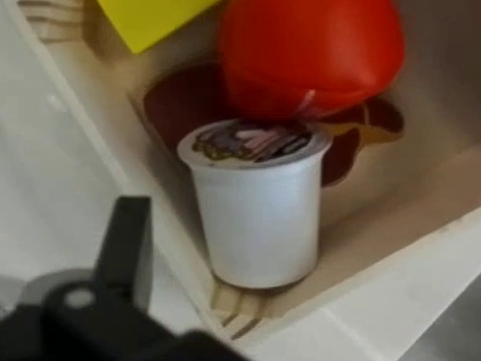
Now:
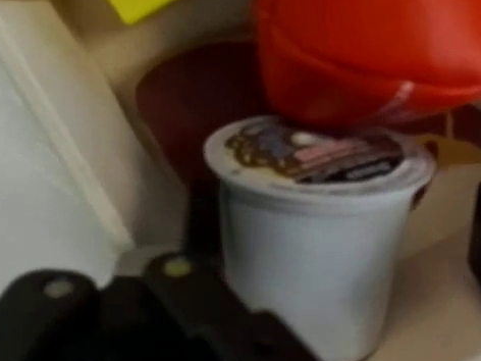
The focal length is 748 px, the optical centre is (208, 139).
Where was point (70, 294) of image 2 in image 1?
on the gripper
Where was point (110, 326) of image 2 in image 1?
on the gripper
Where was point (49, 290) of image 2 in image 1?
on the gripper
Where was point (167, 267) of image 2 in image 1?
on the gripper
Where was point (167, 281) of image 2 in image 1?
on the gripper
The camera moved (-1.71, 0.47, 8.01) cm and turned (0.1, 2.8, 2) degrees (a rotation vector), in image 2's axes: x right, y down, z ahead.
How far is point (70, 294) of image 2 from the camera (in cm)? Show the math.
In image 1: it moves with the camera, so can't triangulate
Depth by eye ≈ 11.4 cm
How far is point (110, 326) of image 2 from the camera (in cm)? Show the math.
In image 1: it moves with the camera, so can't triangulate
Depth by eye ≈ 11.5 cm
